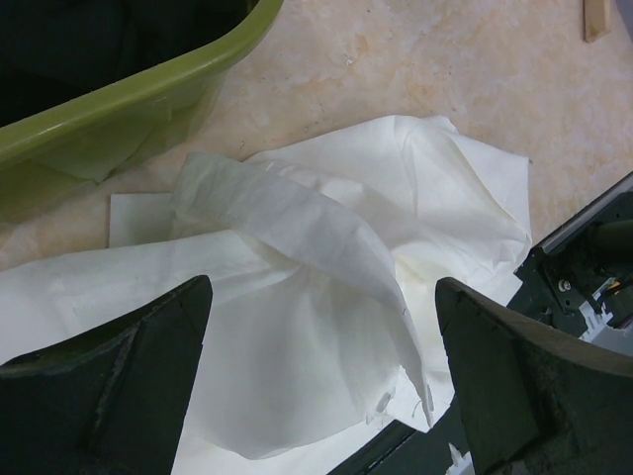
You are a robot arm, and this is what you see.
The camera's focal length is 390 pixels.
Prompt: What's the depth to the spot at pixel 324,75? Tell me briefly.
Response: Estimated at 36.2 cm.

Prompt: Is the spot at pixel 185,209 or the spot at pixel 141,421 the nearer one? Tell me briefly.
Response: Going with the spot at pixel 141,421.

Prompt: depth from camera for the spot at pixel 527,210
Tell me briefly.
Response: The camera is 39.4 cm from the spot at pixel 527,210.

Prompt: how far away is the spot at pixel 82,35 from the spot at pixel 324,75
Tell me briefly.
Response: My estimate is 24.5 cm.

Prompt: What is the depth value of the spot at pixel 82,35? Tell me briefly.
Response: About 14.9 cm from the camera.

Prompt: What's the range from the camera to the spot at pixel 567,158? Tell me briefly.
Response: 47.2 cm.

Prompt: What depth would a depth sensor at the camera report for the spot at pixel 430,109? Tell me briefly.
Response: The depth is 40.3 cm.

